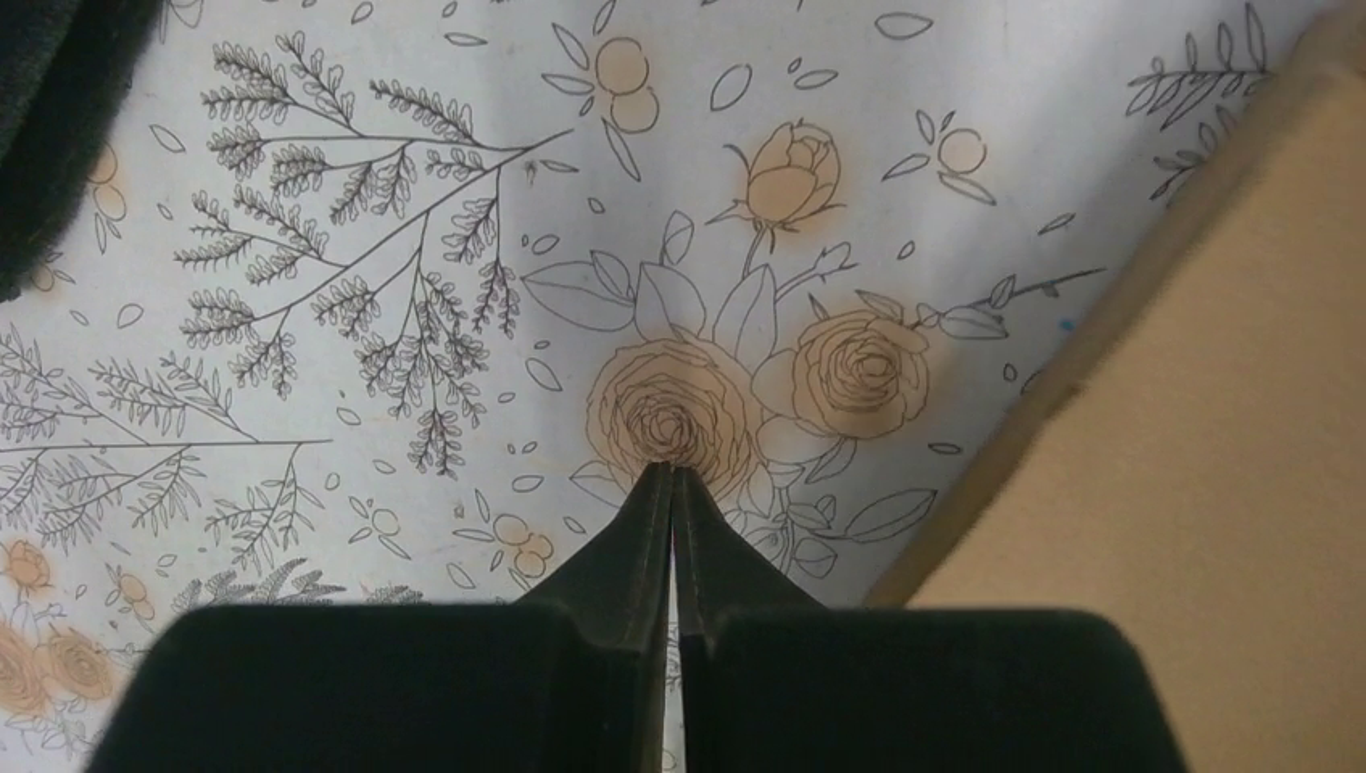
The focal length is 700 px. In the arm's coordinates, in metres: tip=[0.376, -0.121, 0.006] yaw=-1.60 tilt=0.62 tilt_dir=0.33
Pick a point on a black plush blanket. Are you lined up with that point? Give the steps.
Black plush blanket: pixel (73, 41)
Where the gripper would land, going straight down: (679, 475)
Gap right in the image ≈ -0.135 m
Gap up in the image ≈ 0.091 m
Image right, in the arm's axes = (cos(yaw), sin(yaw)) = (cos(-1.60), sin(-1.60)) = (-0.029, -1.000)
Image up, in the arm's axes = (-sin(yaw), cos(yaw)) = (1.000, -0.029)
Move = gap right × image right + gap up × image up = -0.135 × (-0.029, -1.000) + 0.091 × (1.000, -0.029) = (0.095, 0.132) m
New position = tip + move = (0.376, -0.121) + (0.095, 0.132) = (0.471, 0.011) m
Distance to move = √(0.095² + 0.132²) = 0.163 m
Lined up (within 0.02 m)? 0.163 ≥ 0.02, so no
